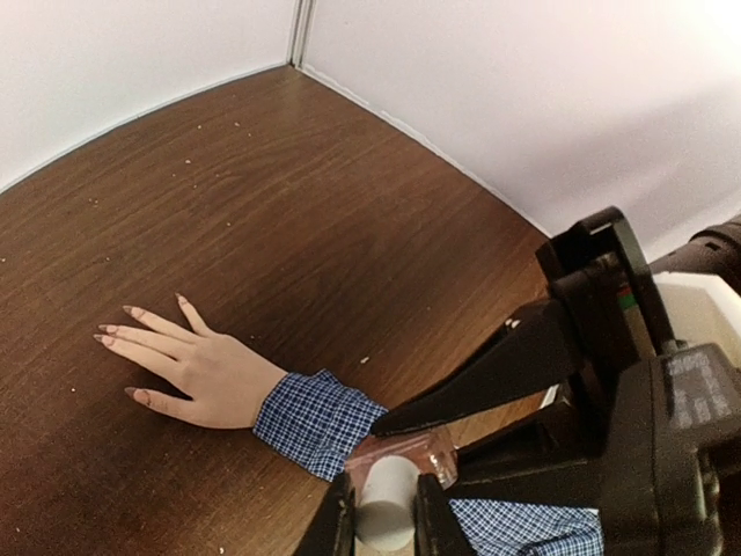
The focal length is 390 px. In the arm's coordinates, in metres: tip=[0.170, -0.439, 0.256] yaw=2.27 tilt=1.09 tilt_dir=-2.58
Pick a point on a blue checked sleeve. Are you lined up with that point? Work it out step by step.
Blue checked sleeve: at (315, 419)
Where the gripper would land if lowered vertically: (385, 491)
Offset right in the picture ≈ -0.006 m
Offset up in the picture ≈ 0.077 m
Picture right, in the arm's axes = (cos(yaw), sin(yaw)) = (cos(2.27), sin(2.27)) = (-0.644, 0.765)
Picture up, in the arm's axes = (-sin(yaw), cos(yaw)) = (-0.765, -0.644)
Move = offset right × picture right + offset up × picture up = -0.006 × (-0.644, 0.765) + 0.077 × (-0.765, -0.644) = (-0.055, -0.054) m
New position = tip + move = (0.170, -0.439) + (-0.055, -0.054) = (0.115, -0.493) m
Length of the move = √((-0.055)² + (-0.054)²) = 0.077 m
Lined up (within 0.02 m)? 0.077 ≥ 0.02, so no
